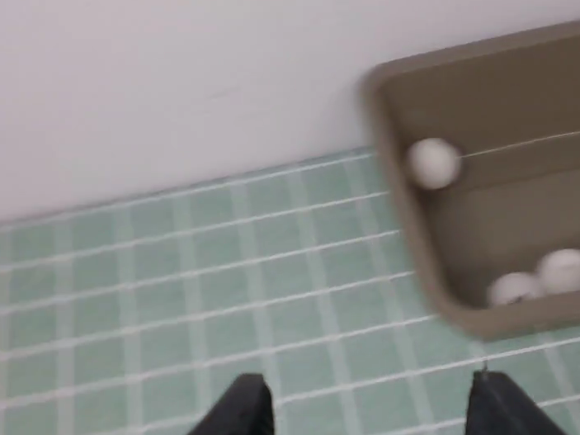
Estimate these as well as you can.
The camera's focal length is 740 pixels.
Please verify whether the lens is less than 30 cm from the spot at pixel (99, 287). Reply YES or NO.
NO

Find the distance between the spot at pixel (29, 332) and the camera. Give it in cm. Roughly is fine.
55 cm

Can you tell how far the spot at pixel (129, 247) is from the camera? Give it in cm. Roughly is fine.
57 cm

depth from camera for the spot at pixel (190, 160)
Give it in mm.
580 mm

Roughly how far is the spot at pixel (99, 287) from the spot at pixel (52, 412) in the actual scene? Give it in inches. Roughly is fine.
4 in

